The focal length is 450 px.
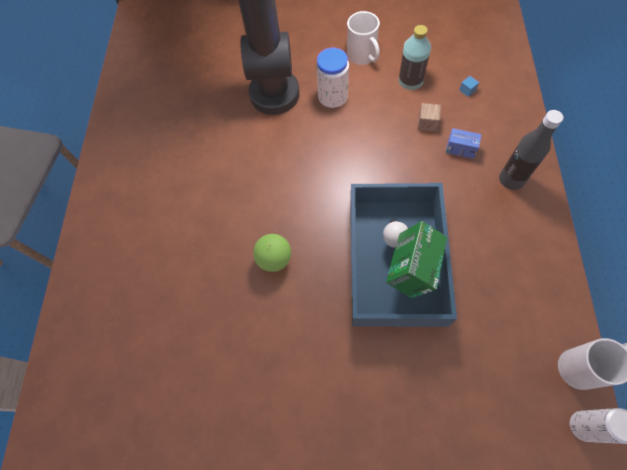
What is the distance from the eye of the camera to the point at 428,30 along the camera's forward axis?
125.9 centimetres

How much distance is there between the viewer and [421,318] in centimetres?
86.6

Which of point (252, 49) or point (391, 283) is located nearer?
point (391, 283)

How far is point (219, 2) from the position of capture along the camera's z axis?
135.2 centimetres

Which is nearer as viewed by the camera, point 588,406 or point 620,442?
point 620,442

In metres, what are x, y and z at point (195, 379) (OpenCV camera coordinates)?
(-0.241, 0.295, 0.919)

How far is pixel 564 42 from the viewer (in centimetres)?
224.2

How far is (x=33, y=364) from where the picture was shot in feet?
3.118

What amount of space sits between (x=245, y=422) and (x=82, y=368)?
1.203 feet

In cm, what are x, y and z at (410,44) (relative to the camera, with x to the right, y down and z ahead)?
(23.1, -45.5, 107.0)

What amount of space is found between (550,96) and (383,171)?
1488 millimetres

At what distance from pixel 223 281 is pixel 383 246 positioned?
36.5 centimetres

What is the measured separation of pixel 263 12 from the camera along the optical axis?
3.058 ft

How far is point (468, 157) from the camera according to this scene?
1085mm

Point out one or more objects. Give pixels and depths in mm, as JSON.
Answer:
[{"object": "can", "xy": [606, 426], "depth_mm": 726}, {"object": "block", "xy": [429, 117], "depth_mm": 1086}, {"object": "jar", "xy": [332, 77], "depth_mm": 1065}, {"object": "box", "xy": [463, 143], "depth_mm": 1051}]

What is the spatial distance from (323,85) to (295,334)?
0.600 metres

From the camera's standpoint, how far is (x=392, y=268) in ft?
2.903

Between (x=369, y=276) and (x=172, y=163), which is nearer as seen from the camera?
(x=369, y=276)
